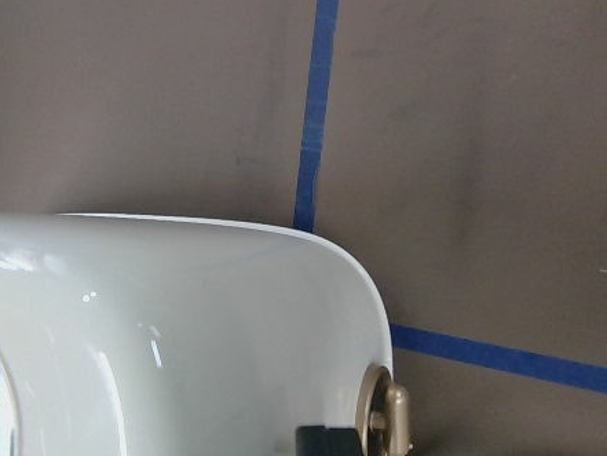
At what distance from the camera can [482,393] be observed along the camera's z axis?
26.7 cm

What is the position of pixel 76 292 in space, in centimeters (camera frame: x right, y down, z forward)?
(-5.1, 1.5, 14.3)

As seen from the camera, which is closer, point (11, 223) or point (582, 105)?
point (11, 223)

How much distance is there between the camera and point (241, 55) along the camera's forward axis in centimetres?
30.0

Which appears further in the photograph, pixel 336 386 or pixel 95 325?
pixel 336 386

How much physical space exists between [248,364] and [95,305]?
41 millimetres

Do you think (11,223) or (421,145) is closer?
(11,223)

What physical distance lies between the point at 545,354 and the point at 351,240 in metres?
0.091

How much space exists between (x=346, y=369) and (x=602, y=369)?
107 millimetres

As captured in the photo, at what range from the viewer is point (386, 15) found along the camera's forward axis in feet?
0.899

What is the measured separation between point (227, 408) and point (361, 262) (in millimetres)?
144

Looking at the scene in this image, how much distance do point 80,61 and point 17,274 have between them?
0.218 metres

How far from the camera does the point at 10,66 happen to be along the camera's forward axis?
0.355 m

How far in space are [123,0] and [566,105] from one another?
217 mm

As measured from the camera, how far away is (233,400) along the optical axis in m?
0.151

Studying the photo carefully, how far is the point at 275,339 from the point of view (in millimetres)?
175

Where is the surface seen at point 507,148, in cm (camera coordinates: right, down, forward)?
(8.1, -3.2, 25.8)

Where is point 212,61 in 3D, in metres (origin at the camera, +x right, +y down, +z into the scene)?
(-0.044, -0.080, 0.306)

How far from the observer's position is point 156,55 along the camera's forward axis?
318 mm

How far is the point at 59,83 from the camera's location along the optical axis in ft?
1.123

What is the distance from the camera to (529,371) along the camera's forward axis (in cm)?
25.9

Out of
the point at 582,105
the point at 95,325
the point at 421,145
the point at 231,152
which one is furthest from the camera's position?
the point at 231,152

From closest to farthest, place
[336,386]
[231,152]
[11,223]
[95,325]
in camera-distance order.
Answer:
[95,325], [11,223], [336,386], [231,152]
